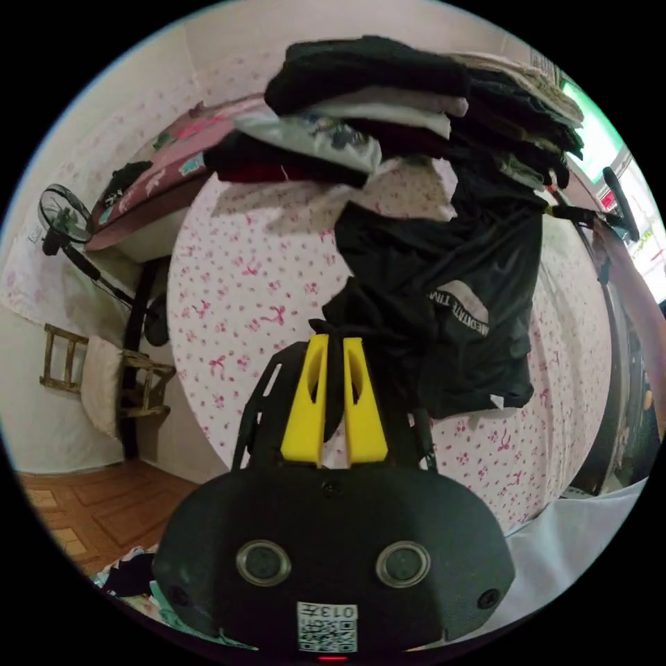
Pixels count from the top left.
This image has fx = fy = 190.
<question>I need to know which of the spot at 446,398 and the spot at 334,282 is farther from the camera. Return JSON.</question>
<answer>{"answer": "spot at 334,282"}</answer>
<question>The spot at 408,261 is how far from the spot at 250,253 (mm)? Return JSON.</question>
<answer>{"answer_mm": 219}</answer>
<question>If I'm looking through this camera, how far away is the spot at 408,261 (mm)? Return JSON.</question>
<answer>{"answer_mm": 233}</answer>
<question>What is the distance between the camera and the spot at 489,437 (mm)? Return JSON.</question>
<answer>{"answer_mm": 187}</answer>
